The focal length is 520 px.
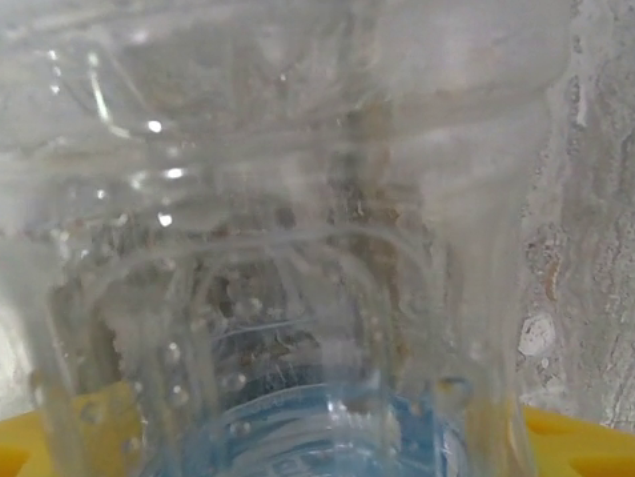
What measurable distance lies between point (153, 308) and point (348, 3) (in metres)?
0.065

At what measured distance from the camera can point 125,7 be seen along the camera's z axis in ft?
0.271

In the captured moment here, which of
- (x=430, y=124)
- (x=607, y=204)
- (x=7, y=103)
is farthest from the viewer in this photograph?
(x=607, y=204)

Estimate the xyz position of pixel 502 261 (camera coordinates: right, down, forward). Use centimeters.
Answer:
(4.1, 0.5, 11.7)

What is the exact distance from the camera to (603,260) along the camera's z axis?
0.126 meters

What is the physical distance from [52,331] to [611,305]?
4.96 inches

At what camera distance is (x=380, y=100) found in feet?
0.318

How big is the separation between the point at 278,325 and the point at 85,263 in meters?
0.038

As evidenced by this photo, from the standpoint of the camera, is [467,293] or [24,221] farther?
[467,293]

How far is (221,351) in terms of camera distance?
0.102 metres

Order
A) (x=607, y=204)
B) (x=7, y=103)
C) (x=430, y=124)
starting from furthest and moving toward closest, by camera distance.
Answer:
(x=607, y=204)
(x=430, y=124)
(x=7, y=103)

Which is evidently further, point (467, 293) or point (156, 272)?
point (467, 293)

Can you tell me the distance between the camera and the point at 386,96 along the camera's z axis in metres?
0.097

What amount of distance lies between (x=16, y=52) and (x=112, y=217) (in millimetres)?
30

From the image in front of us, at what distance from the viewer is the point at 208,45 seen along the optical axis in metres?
0.086

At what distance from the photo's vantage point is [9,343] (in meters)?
0.092

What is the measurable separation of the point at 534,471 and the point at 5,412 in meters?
0.090

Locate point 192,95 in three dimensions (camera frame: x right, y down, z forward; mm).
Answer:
(-21, -24, 88)

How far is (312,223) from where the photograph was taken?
100 mm

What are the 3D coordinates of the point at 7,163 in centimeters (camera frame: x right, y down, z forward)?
(-5.1, -1.2, 8.4)

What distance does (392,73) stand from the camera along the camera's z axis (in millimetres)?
96

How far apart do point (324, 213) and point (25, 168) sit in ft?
0.172
